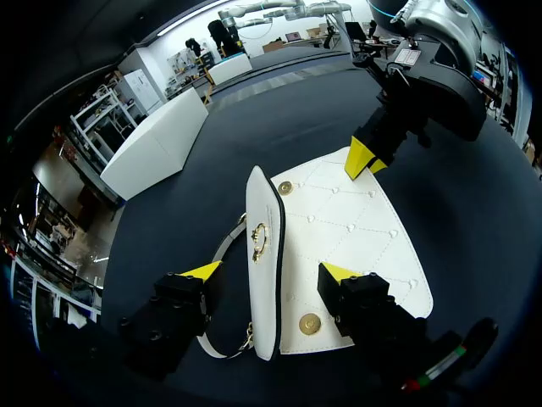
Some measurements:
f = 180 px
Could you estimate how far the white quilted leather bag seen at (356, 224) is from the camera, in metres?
0.150

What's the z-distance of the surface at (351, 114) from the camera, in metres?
0.354

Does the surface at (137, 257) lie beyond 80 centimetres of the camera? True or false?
False

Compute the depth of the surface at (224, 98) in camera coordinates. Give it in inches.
30.1

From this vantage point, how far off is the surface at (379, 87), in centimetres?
40.7

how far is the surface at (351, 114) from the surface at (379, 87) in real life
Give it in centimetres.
23.2

